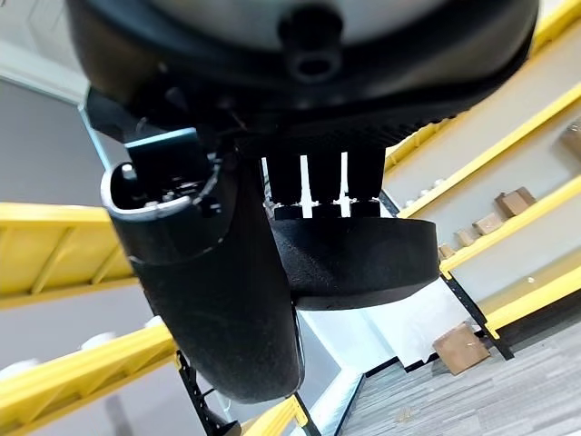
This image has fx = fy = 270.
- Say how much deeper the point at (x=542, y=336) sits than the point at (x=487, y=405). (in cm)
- Behind the point at (x=487, y=405), at a greater camera distance, sits the point at (x=542, y=336), by 22.4 cm.
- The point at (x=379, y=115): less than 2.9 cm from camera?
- No.
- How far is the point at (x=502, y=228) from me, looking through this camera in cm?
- Looking through the camera, the point at (x=502, y=228) is about 137.7 cm away.
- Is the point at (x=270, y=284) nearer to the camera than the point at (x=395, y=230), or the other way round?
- Of the point at (x=270, y=284) and the point at (x=395, y=230), the one nearer the lens is the point at (x=270, y=284).
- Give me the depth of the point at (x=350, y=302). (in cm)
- Looking through the camera, the point at (x=350, y=302) is about 11.4 cm away.
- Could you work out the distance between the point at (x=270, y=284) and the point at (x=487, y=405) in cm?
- Measured in 3D, the distance from the point at (x=270, y=284) to the point at (x=487, y=405) is 132.5 cm.
